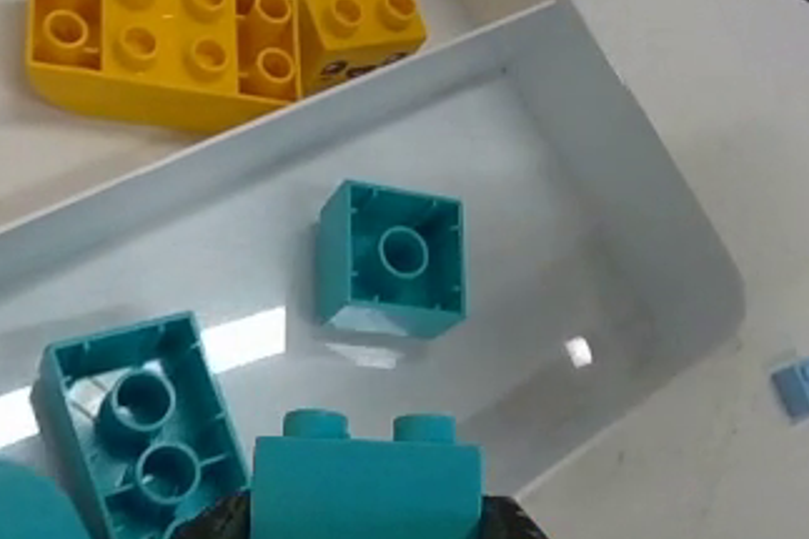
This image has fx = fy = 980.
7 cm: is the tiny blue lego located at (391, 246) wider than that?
no
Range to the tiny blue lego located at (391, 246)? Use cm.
approx. 24.2 cm
